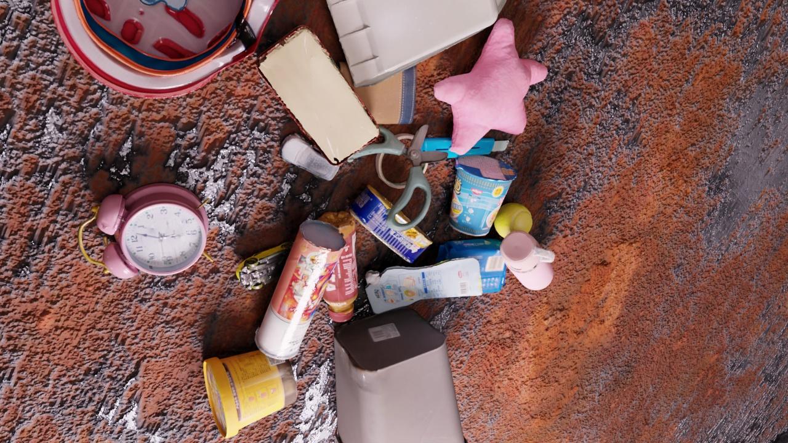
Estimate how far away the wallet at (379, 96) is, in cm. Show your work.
Edges: (340, 71), (416, 71)
True span parallel to the image plane ≈ 10.7 cm
Apparent span = 416 - 340 = 76 px
Focal length ≈ 560 px
Distance from the camera = focal length * true span / apparent span = 560 * 10.7 / 76 = 78.8 cm
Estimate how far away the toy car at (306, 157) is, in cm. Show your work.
Edges: (283, 141), (332, 179)
True span parallel to the image plane ≈ 8.7 cm
Apparent span = sqrt((332 - 283)^2 + (179 - 141)^2) = 62 px
Distance from the camera = focal length * true span / apparent span = 560 * 8.7 / 62 = 78.6 cm
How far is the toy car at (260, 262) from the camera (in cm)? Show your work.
Edges: (235, 273), (291, 245)
True span parallel to the image plane ≈ 9.2 cm
Apparent span = sqrt((291 - 235)^2 + (273 - 245)^2) = 63 px
Distance from the camera = focal length * true span / apparent span = 560 * 9.2 / 63 = 81.8 cm
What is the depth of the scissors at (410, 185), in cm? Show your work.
Edges: (379, 126), (429, 207)
True span parallel to the image plane ≈ 13.7 cm
Apparent span = sqrt((429 - 379)^2 + (207 - 126)^2) = 95 px
Distance from the camera = focal length * true span / apparent span = 560 * 13.7 / 95 = 80.8 cm
